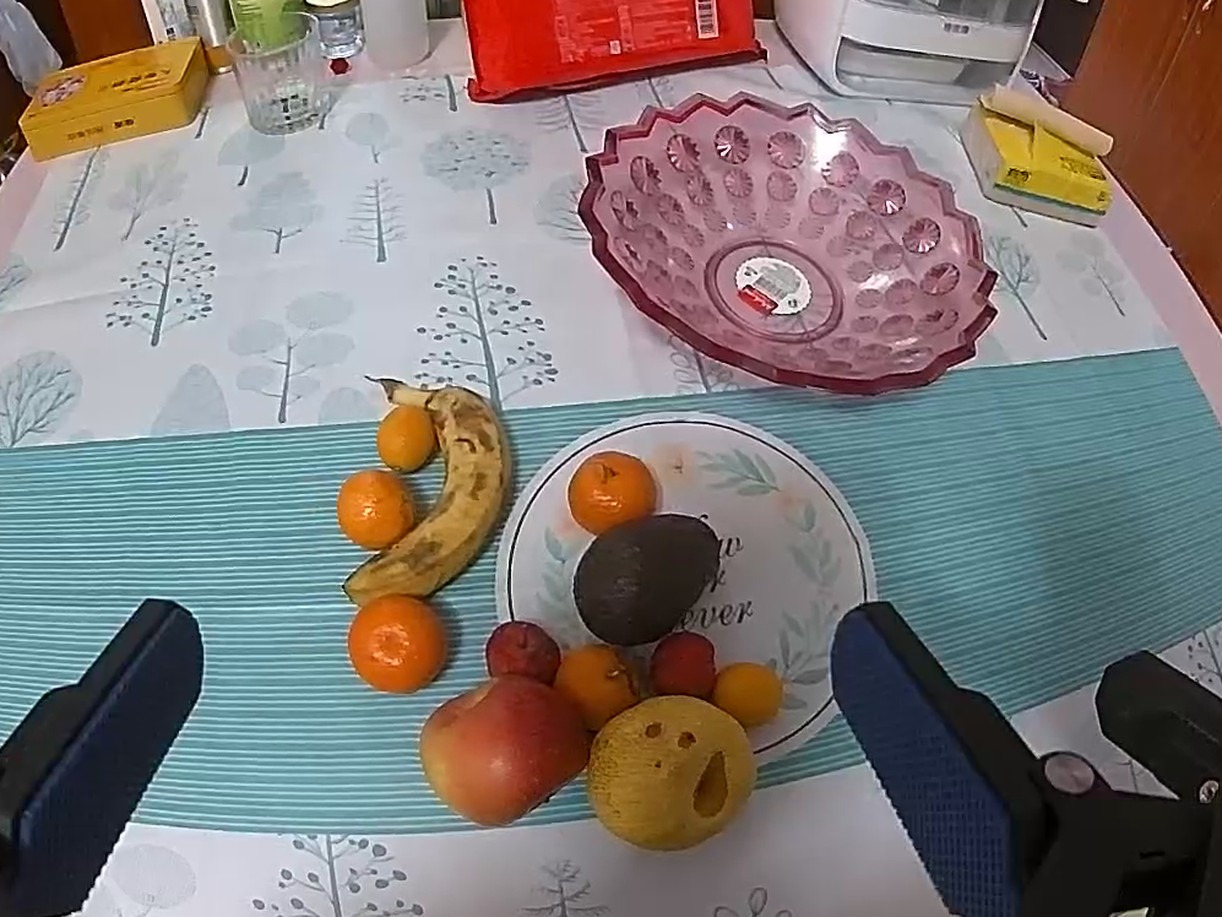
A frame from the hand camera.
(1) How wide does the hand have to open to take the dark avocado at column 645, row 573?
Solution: It's about 7.2 centimetres across.
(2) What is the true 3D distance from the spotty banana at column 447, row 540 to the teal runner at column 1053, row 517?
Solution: The distance is about 37.6 centimetres.
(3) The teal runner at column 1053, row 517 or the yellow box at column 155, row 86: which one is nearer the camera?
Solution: The teal runner is the nearer one.
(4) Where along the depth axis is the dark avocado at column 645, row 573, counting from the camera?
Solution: It's roughly 32.6 centimetres from the lens.
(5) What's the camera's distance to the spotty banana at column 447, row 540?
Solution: 36.2 centimetres.
